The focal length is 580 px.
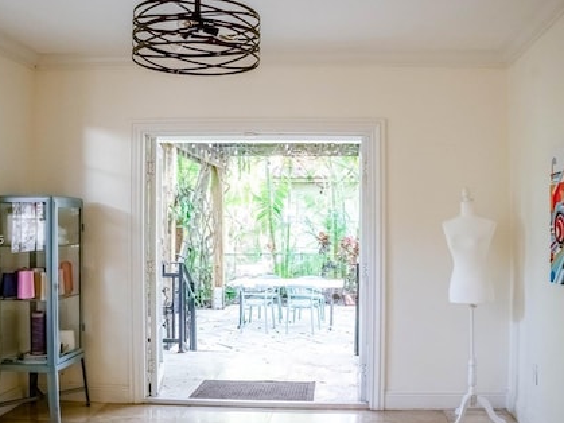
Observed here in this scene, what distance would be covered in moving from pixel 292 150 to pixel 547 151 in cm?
586

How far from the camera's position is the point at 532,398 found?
11.6ft

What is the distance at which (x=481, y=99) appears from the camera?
412 centimetres

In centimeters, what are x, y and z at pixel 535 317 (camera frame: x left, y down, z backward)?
(-154, 65, -356)

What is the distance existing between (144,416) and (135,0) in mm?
2634

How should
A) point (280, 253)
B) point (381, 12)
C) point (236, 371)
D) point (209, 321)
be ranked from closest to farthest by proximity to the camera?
1. point (381, 12)
2. point (236, 371)
3. point (209, 321)
4. point (280, 253)

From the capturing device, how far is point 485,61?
410cm

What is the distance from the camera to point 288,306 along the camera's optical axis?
24.1 feet

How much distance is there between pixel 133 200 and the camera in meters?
4.16

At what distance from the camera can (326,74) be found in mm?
4158

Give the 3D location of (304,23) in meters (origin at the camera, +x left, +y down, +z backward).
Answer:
(-0.14, -1.13, -3.56)

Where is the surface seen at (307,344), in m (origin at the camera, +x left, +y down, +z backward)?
(-0.29, 1.49, -6.46)

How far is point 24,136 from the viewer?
4.15 meters

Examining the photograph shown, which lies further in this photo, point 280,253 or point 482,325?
point 280,253

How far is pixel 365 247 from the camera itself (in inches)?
163

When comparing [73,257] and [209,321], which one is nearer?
[73,257]

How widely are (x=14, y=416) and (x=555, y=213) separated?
3619 millimetres

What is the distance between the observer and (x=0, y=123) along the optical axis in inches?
152

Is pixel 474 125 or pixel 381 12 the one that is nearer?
pixel 381 12

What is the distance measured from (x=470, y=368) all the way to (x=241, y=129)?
7.41 feet

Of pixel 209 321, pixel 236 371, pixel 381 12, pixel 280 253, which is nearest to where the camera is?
pixel 381 12

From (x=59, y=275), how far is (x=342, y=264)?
240 inches

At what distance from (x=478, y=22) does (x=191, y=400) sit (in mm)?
3169
